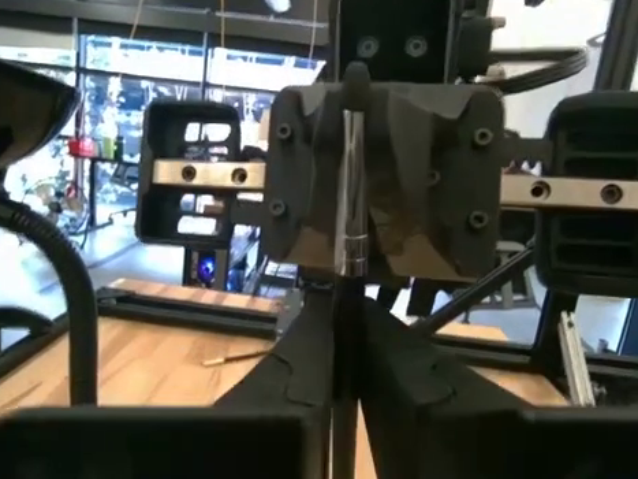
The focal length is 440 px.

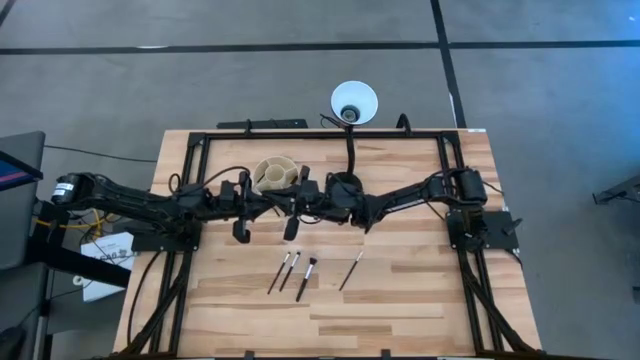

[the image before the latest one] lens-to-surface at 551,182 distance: 15 centimeters
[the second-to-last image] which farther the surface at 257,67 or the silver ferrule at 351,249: The surface at 257,67
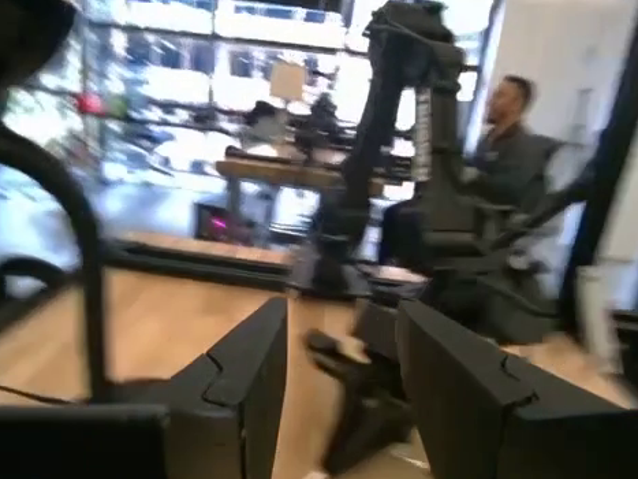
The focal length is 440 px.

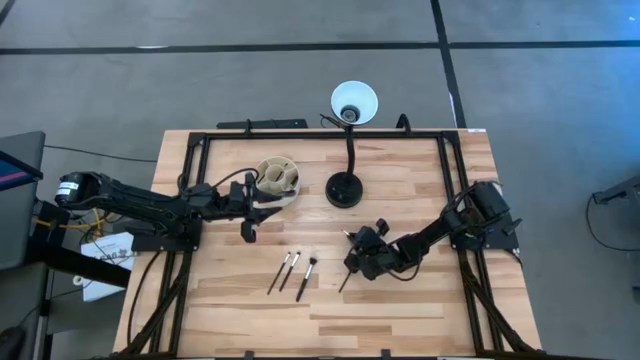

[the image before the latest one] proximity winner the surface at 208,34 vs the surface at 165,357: The surface at 165,357
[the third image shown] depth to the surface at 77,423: 3 centimeters
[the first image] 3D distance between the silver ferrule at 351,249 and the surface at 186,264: 254 centimeters
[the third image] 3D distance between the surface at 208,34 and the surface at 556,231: 403 centimeters
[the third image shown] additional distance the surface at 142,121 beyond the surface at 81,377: 369 centimeters
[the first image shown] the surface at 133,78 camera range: 435 centimeters
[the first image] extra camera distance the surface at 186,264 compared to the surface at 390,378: 244 centimeters
